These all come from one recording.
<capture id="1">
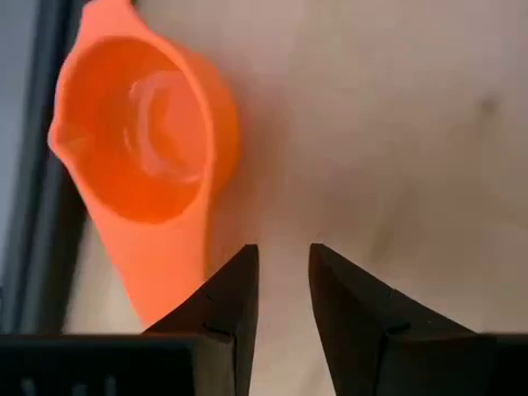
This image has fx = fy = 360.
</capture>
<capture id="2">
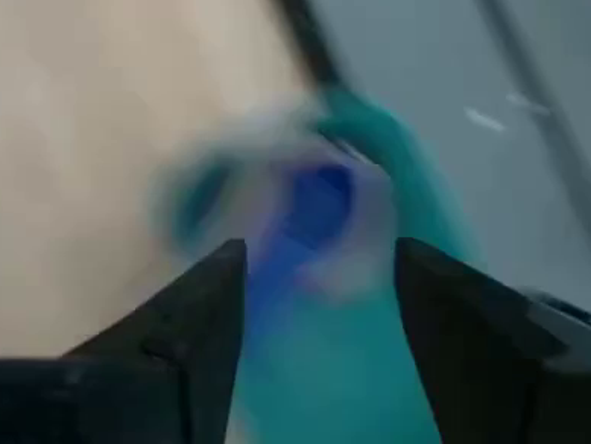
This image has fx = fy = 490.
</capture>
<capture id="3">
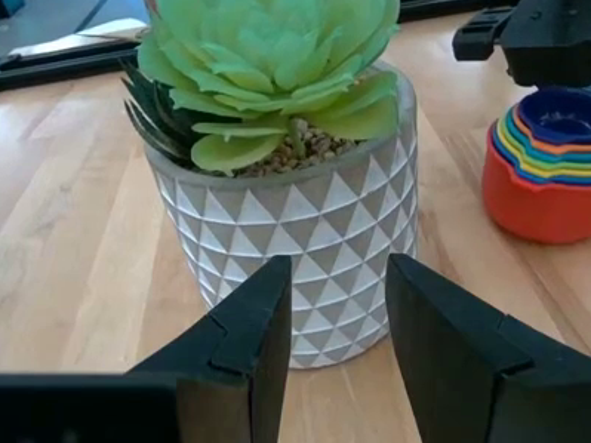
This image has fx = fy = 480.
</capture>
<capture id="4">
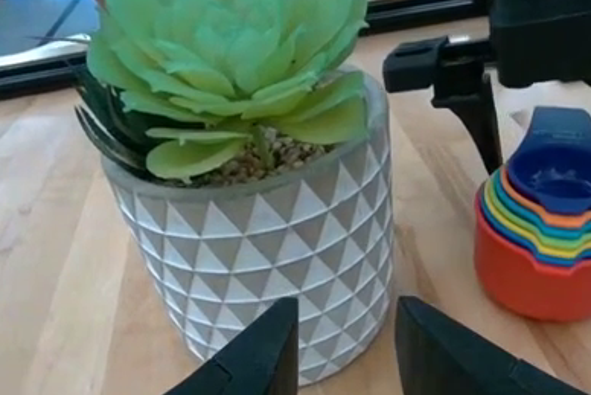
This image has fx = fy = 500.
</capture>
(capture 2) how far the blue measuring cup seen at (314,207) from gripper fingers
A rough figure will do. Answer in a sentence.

The gap from the gripper tips to the blue measuring cup seen at (314,207) is around 154 mm.

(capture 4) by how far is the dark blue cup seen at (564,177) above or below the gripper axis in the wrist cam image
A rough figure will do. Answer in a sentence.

According to the wrist camera, the dark blue cup seen at (564,177) sits relative to the claw's center line at 3 mm up.

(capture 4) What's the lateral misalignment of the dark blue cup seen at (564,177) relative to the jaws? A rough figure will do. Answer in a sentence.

I need to move sideways to line up with the dark blue cup seen at (564,177), and the move is 116 mm right.

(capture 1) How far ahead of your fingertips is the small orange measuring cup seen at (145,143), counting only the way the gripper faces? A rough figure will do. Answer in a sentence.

In the gripper's forward direction, the gap from the tips to the small orange measuring cup seen at (145,143) measures 35 mm.

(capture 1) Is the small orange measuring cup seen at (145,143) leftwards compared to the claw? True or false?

true

